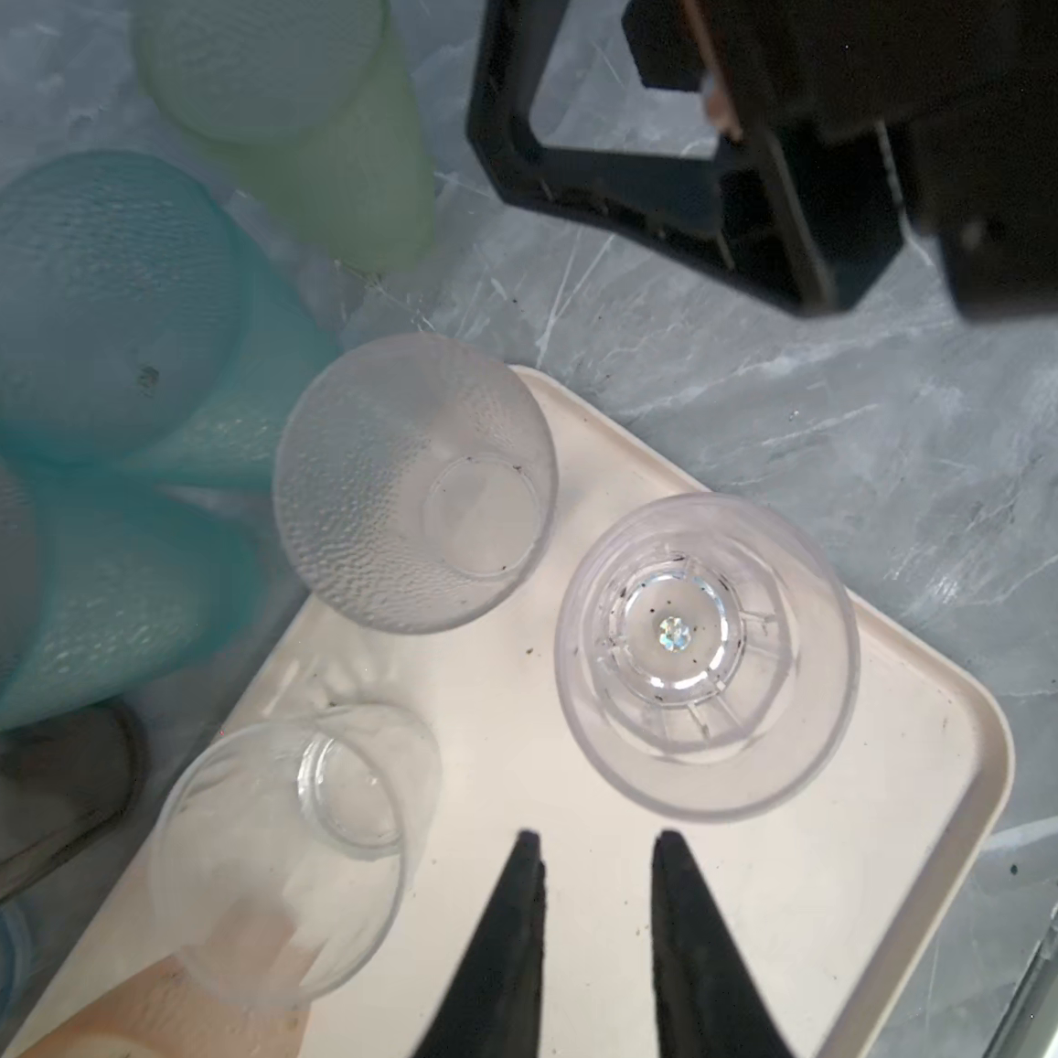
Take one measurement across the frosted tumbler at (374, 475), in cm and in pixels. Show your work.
True size ≈ 7.6 cm
Edge pixels: (277, 455), (553, 513)
Size in the image = √((553 - 277)² + (513 - 455)²) = 282 px
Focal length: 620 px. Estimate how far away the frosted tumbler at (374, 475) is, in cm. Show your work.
Distance = focal length × true size / size in the image = 620 × 7.6 / 282 = 16.7 cm
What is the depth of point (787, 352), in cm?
27.2
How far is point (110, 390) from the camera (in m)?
0.157
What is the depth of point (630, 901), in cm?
24.9
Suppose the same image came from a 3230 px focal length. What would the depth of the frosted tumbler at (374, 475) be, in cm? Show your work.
Distance = focal length × true size / size in the image = 3230 × 7.6 / 282 = 87.0 cm
